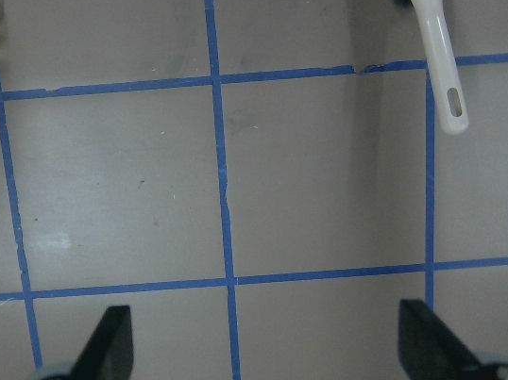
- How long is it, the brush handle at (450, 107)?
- Approximately 12.0 cm
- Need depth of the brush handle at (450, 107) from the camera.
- Approximately 40.9 cm
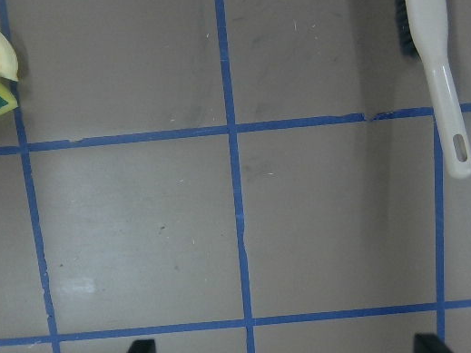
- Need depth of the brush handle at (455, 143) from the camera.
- Approximately 41.3 cm
